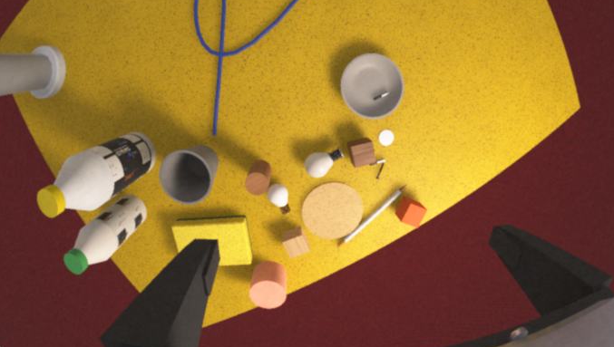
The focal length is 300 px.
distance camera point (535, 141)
44.1 centimetres
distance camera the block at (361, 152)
39.7 centimetres
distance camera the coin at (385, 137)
42.2 centimetres
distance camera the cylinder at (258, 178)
36.8 centimetres
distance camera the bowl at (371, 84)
39.7 centimetres
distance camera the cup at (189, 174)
40.9 centimetres
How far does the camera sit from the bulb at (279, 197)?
41.2 centimetres
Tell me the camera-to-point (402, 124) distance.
42.0 centimetres
